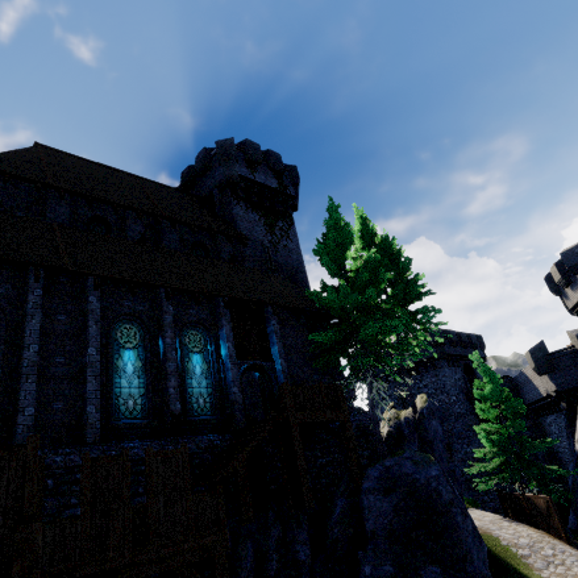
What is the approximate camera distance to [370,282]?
69.2 feet

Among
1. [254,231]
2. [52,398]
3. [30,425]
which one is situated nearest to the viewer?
[30,425]

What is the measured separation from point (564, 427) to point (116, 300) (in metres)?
34.6

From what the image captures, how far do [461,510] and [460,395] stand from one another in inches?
1234

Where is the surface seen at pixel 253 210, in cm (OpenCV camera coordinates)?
(-262, -567, 2942)

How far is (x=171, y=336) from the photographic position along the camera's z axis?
16477 millimetres

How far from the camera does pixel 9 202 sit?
17331mm

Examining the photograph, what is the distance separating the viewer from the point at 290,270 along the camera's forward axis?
96.6 ft

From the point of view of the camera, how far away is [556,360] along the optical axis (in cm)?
3225

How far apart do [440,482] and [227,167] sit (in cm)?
2219

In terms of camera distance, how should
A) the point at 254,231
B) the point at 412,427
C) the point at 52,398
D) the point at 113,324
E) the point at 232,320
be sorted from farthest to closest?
the point at 254,231
the point at 412,427
the point at 232,320
the point at 113,324
the point at 52,398

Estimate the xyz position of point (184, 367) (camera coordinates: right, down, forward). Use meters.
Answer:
(-4.28, 3.15, 16.91)

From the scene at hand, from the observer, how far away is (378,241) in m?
28.4

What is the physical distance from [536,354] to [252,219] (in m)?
22.8

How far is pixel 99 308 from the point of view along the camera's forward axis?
14.8m

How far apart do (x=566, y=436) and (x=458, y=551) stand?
21.9m

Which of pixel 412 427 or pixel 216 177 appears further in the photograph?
pixel 216 177

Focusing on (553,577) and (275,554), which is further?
(553,577)

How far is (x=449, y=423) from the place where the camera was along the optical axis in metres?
45.5

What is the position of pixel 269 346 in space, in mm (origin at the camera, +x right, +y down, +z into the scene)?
(-1054, 2742, 20642)

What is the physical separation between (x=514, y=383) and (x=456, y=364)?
22.4 feet

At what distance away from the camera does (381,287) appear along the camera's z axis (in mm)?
21645

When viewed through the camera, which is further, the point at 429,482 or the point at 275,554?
the point at 429,482
